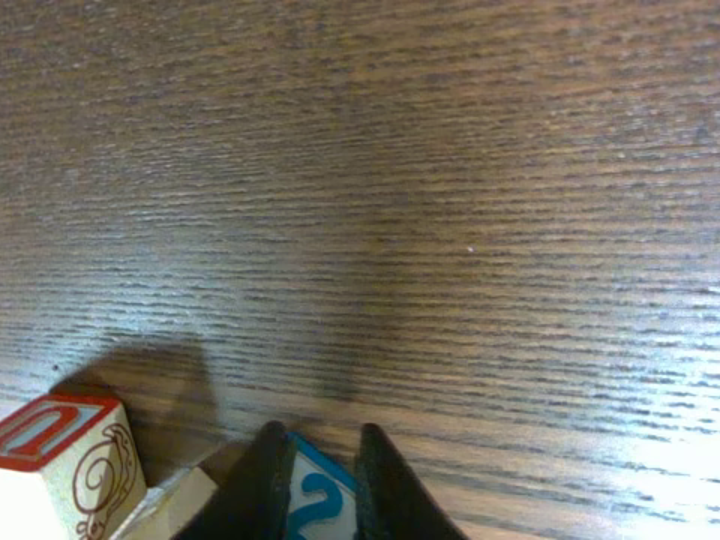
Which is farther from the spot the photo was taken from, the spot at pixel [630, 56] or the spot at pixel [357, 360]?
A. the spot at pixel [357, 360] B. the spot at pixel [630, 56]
A
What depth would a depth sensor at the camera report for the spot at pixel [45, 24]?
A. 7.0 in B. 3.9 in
B
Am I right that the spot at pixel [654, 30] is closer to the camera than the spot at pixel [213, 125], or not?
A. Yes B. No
A
